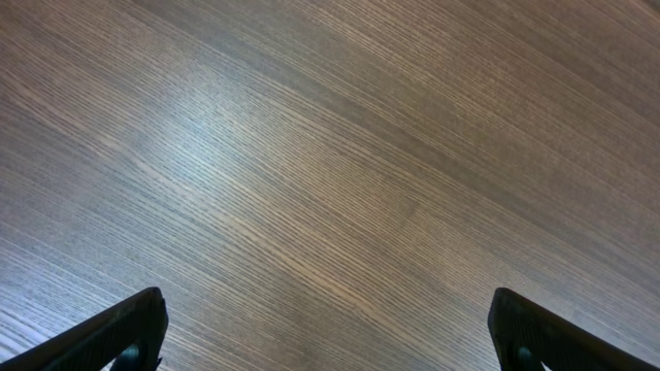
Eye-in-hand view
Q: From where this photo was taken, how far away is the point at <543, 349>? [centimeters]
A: approximately 7.3 cm
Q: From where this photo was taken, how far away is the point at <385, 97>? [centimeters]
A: approximately 27.4 cm
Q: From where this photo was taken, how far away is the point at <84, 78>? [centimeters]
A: approximately 24.7 cm
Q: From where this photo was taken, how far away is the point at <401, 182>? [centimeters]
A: approximately 27.0 cm
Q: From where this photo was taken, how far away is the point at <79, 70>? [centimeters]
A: approximately 24.7 cm
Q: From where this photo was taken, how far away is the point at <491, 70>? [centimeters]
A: approximately 28.7 cm
